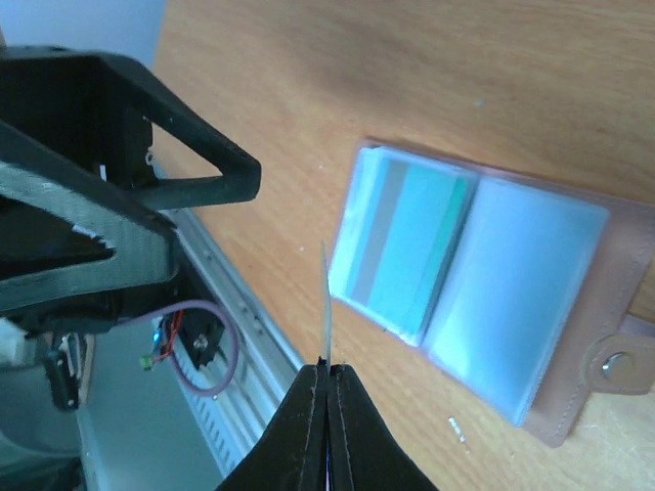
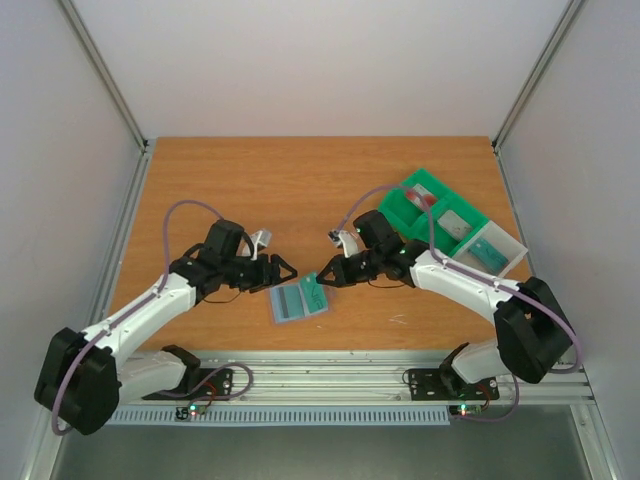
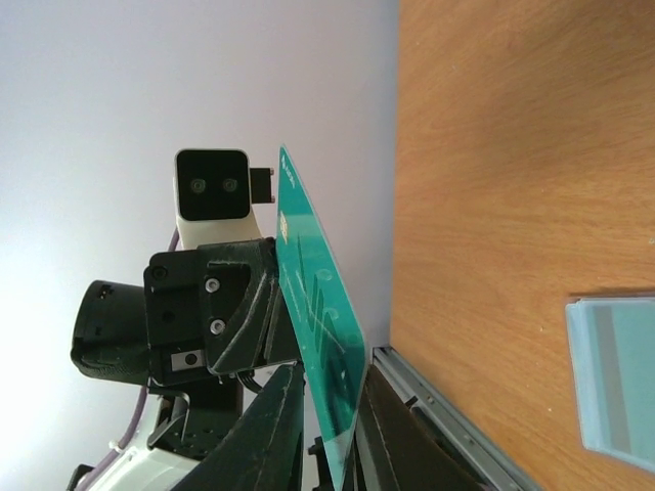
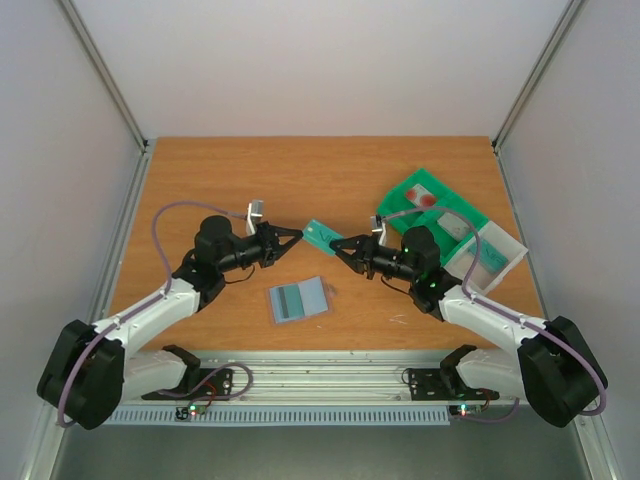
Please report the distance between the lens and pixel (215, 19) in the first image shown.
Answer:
0.394 metres
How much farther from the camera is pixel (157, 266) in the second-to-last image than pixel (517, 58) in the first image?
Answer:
0.028 metres
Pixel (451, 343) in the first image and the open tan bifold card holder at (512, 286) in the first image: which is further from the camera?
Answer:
pixel (451, 343) in the first image
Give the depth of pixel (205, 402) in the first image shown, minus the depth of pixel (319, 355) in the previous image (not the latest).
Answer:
0.295 metres
